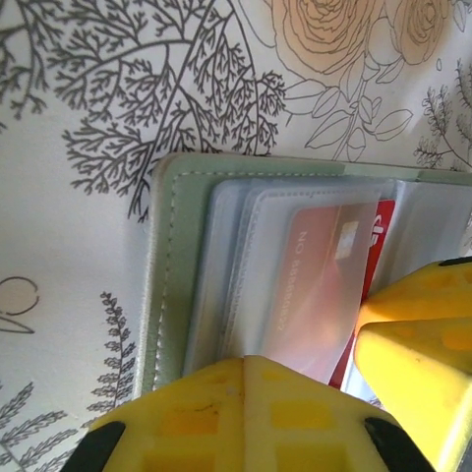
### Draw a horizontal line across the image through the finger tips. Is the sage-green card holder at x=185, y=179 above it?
Yes

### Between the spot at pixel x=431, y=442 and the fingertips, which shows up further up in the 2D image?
The fingertips

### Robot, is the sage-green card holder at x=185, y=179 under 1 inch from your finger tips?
No

